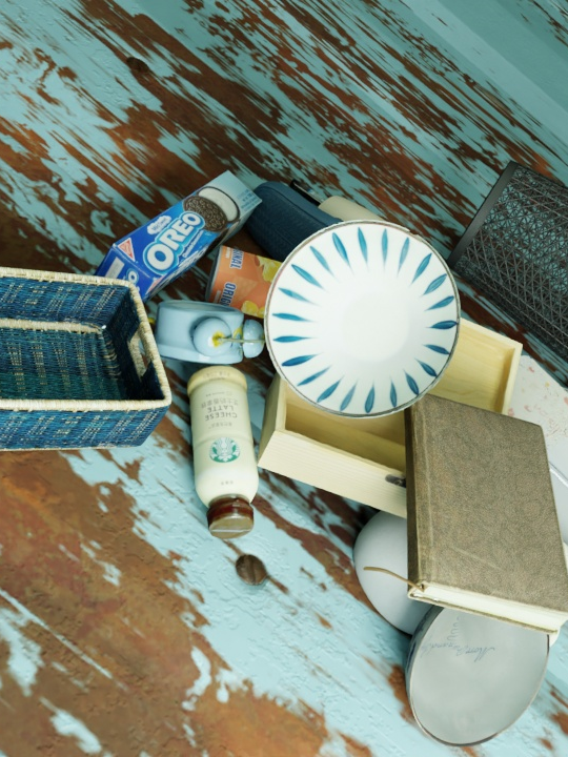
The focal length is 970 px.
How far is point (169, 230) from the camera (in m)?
0.995
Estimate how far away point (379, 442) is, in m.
0.912
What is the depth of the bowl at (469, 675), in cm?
85.7
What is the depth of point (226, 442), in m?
0.846
